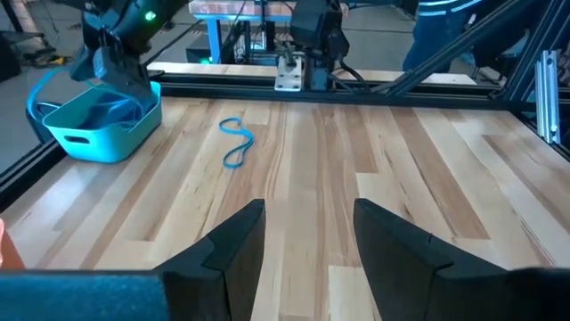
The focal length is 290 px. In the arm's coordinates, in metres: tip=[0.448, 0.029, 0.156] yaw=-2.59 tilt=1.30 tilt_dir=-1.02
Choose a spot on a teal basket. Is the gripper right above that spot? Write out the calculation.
Teal basket: pixel (105, 144)
Spot straight below the gripper: below the picture
Gap right in the picture ≈ -0.243 m
Gap up in the picture ≈ 0.233 m
Picture right, in the arm's axes = (cos(yaw), sin(yaw)) = (cos(-2.59), sin(-2.59)) = (-0.852, -0.524)
Picture up, in the arm's axes = (-sin(yaw), cos(yaw)) = (0.524, -0.852)
Move = gap right × picture right + gap up × picture up = -0.243 × (-0.852, -0.524) + 0.233 × (0.524, -0.852) = (0.329, -0.071) m
Goal = tip + move = (0.448, 0.029) + (0.329, -0.071) = (0.777, -0.042) m
Distance to move = √(0.329² + (-0.071)²) = 0.337 m
Lined up (within 0.02 m)? 0.337 ≥ 0.02, so no
